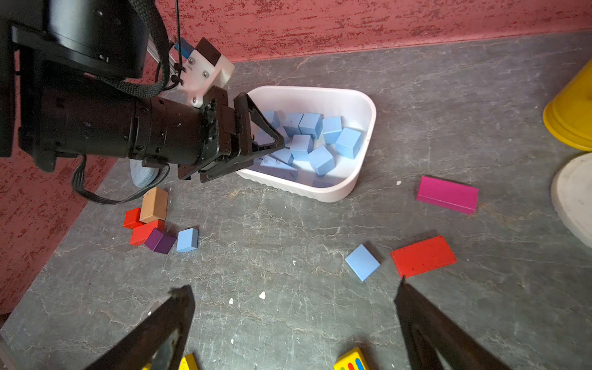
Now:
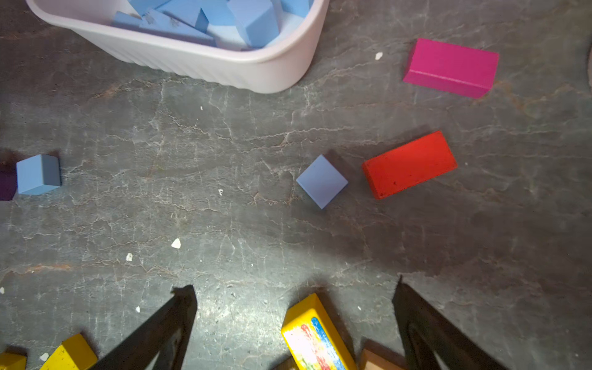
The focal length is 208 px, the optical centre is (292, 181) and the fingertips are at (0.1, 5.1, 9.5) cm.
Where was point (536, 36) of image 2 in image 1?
[507, 176]
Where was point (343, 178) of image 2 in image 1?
[376, 261]
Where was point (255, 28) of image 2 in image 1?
[322, 167]
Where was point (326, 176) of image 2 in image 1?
[365, 259]
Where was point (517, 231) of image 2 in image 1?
[517, 318]
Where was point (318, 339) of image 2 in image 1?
out of view
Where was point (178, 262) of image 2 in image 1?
[263, 309]
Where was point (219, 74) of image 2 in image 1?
[301, 192]
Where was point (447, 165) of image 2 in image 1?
[449, 259]
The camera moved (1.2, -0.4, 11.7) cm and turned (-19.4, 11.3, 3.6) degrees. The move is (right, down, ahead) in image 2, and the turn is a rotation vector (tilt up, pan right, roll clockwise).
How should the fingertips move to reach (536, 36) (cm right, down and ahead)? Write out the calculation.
In image 1: (507, 176)
Lens distortion: small
Corrected for the turn = (507, 176) rotated by (19.4, -11.3, -3.6) degrees = (444, 97)
Shift in x = 444 - 536 = -92 px
Pixels from centre = 444 - 292 = 152 px
Depth = (focal length · move right - pixels from centre · move ahead) / shift = (208 · 1.2 - 152 · 11.7) / (-92) = (249.6 - 1778.4) / (-92) = -1528.8 / (-92) = 16.6 cm
Right of the camera ≈ 19.6 cm
Down from the camera ≈ -10.8 cm
Offset = (right, down, depth) - fingertips = (19.6, -10.8, 16.6) - (0.1, 5.1, 9.5) = (19.5, -15.9, 7.1) cm
Between the fingers? no
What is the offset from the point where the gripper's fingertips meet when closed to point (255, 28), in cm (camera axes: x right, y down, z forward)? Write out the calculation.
In image 1: (322, 167)
Lens distortion: small, but non-square pixels can throw off triangulation
Depth ≈ 17.8 cm
Right of the camera ≈ -3.1 cm
Down from the camera ≈ -12.2 cm
Offset = (right, down, depth) - fingertips = (-3.1, -12.2, 17.8) - (0.1, 5.1, 9.5) = (-3.2, -17.3, 8.3) cm
Between the fingers? no
